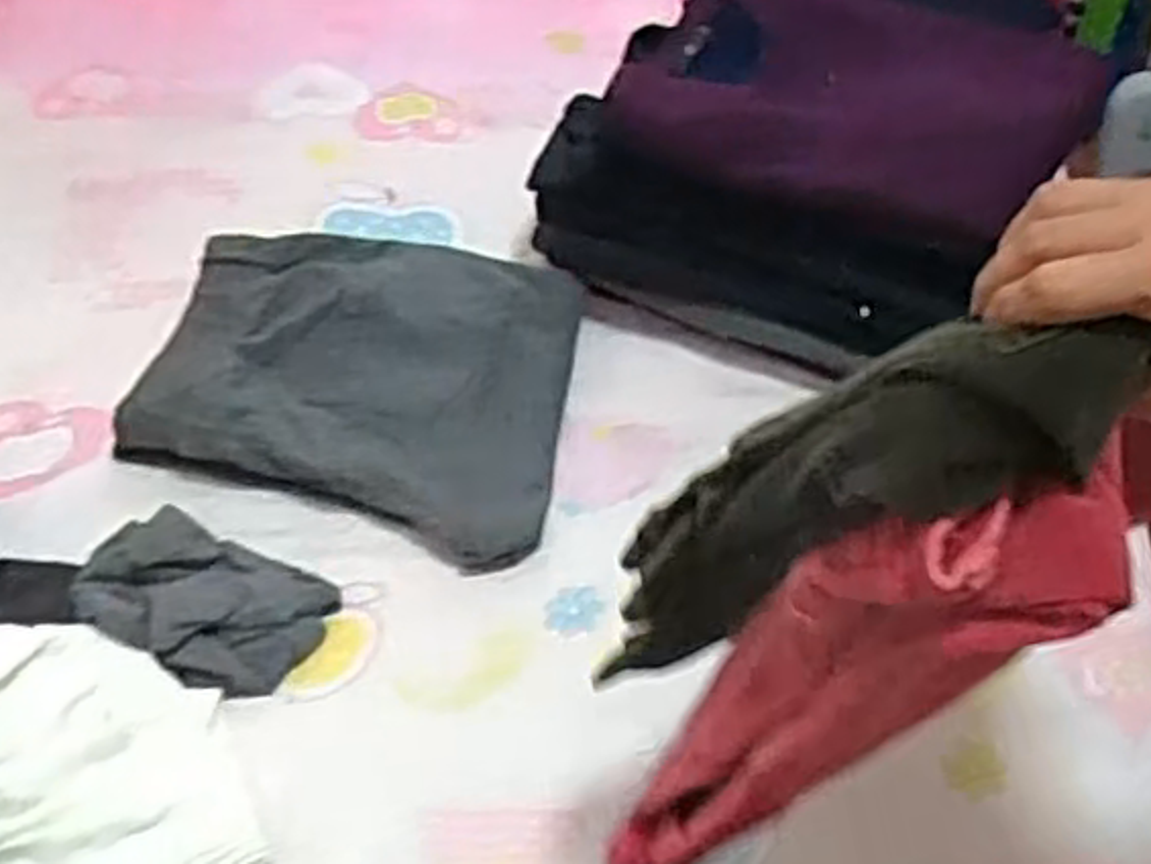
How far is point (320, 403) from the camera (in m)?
0.913
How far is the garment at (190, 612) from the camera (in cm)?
81.3
